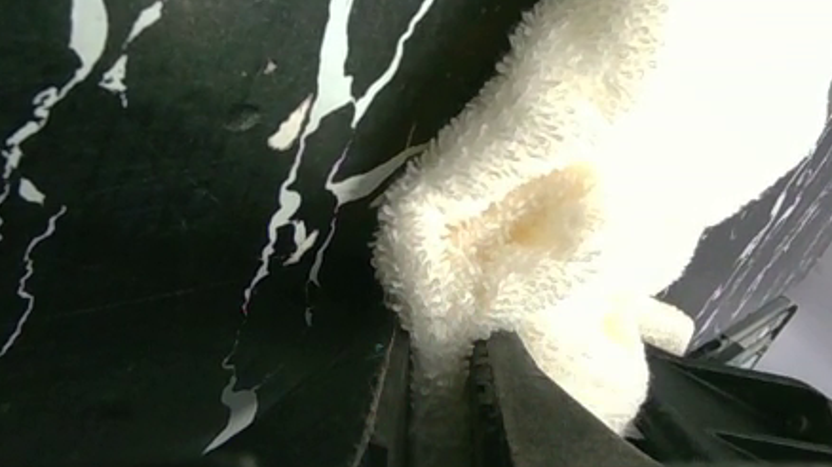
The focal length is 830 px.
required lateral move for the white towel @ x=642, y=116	right
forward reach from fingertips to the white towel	6 mm
